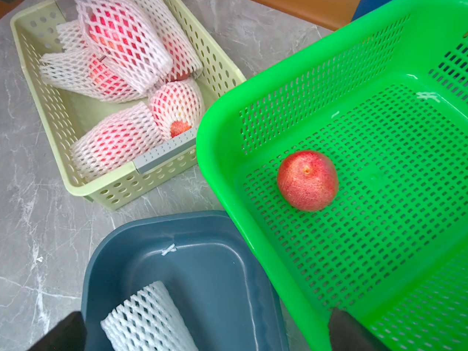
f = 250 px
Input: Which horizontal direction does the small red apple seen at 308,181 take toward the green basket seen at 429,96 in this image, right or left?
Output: right
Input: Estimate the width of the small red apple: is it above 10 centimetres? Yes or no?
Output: no
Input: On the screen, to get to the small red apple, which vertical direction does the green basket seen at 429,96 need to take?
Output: down
